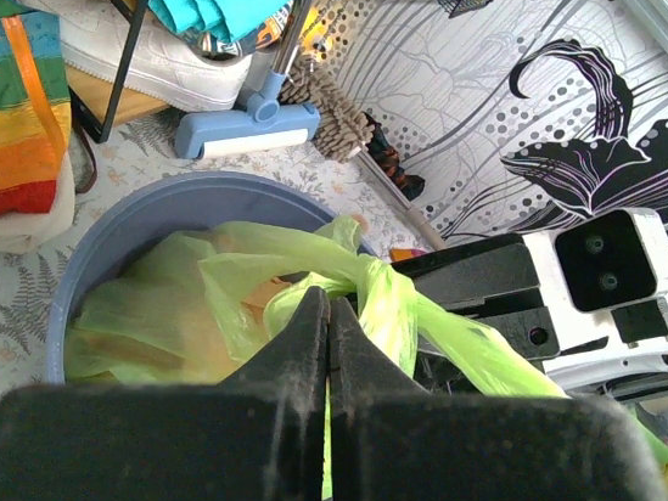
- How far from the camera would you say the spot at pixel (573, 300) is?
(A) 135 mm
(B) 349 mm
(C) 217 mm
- (C)
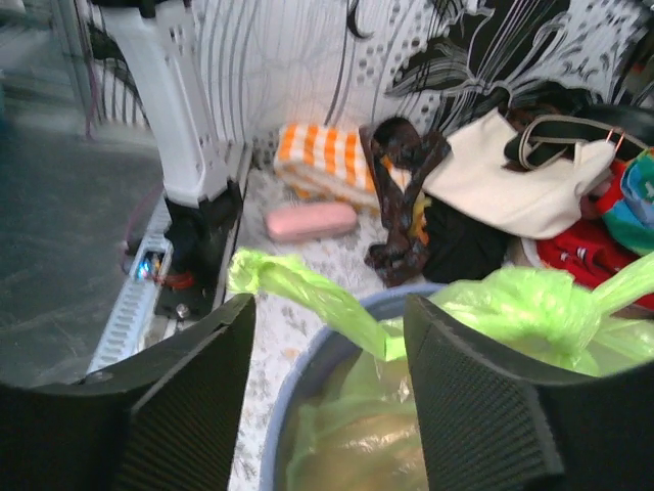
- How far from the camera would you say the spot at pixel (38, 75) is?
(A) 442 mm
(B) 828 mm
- (B)
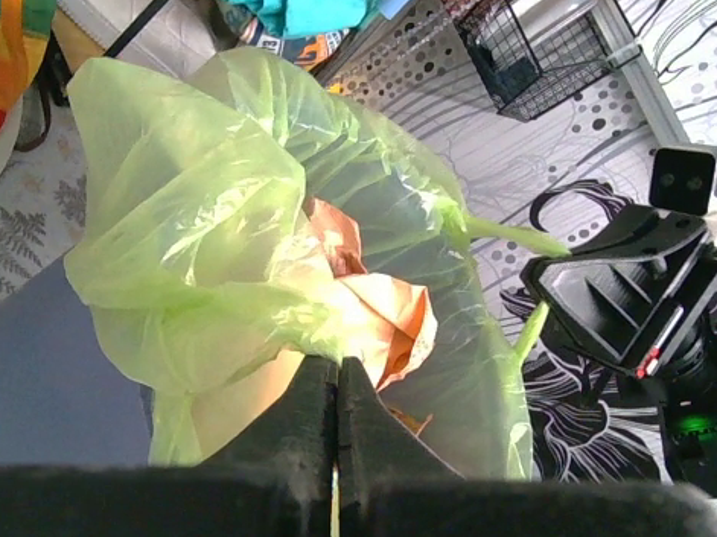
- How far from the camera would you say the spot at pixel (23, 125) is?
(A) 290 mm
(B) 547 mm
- (B)
